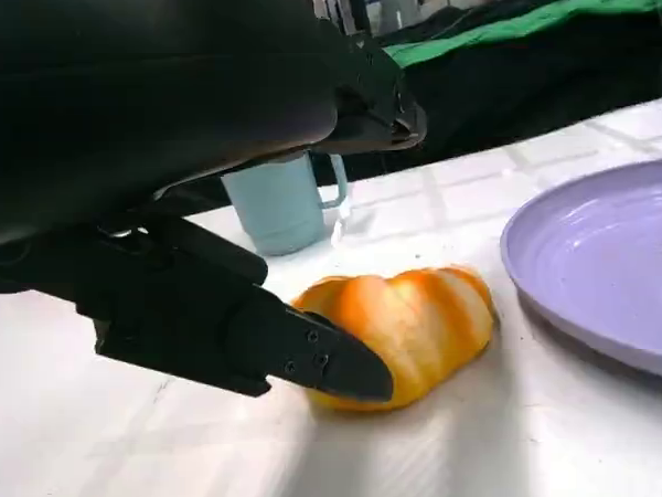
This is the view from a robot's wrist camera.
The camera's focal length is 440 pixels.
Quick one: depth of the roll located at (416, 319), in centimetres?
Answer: 18.1 cm
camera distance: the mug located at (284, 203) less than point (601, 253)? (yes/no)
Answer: No
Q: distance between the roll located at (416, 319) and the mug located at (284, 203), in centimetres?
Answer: 20.7 cm
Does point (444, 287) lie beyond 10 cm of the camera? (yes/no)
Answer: Yes
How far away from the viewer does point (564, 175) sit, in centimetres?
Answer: 37.1 cm
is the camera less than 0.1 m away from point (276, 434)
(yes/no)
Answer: No
